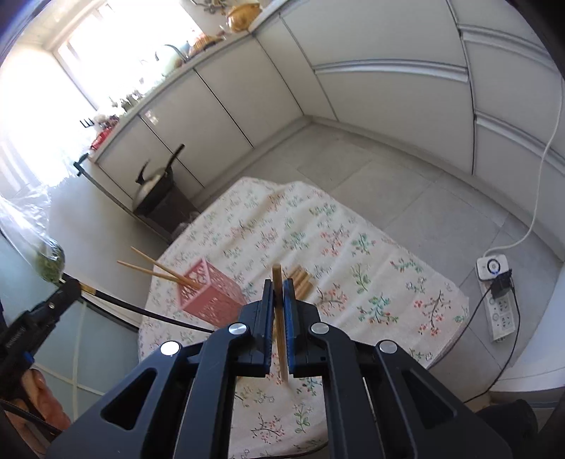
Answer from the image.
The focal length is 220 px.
What's the camera's distance to point 98,280? Answer: The camera is 589 mm from point 98,280.
Compute the norm of the vector from point 235,51 to point 370,144. Answer: Around 916 mm.
Is point 370,144 nearer to the point the photo was taken from than point 376,262? (yes/no) Answer: No
How far is it from point 98,280 over to point 340,119? Answer: 1281 mm or so.
Find which of point 351,102 and point 340,119 lies farther from the camera. Answer: My answer is point 340,119.
For this image, determine the depth of point 357,263. Answer: The camera is 310 mm from point 357,263.
What depth would a depth sensor at the camera report for point 235,51? Answer: 888 mm from the camera.
Find the real distance, not the image one, between point 357,263 and point 351,102. Answer: Around 772 mm, point to point.
